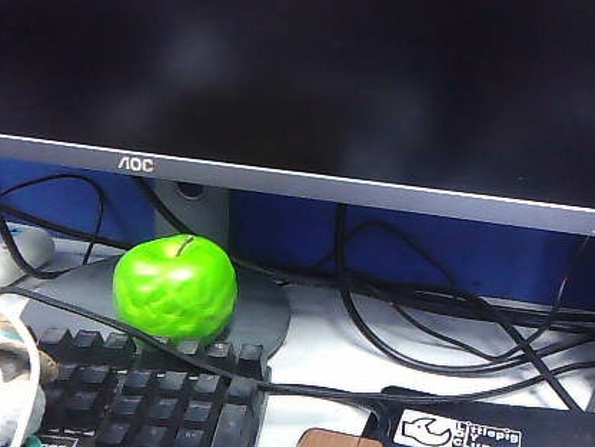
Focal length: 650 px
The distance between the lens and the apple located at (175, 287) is 41.4 centimetres.
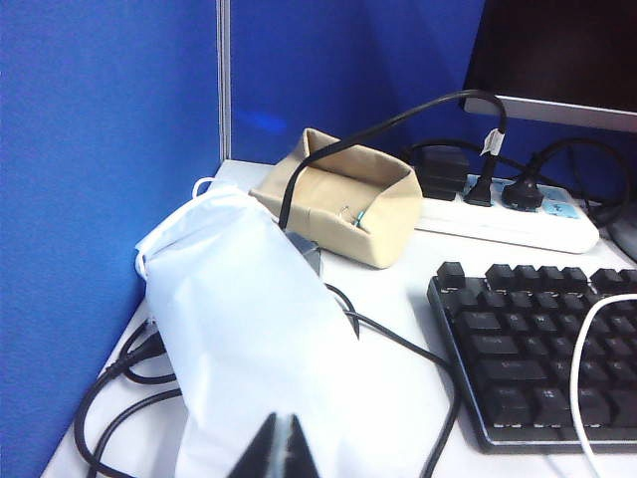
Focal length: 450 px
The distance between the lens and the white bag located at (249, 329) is 24.5 centimetres.
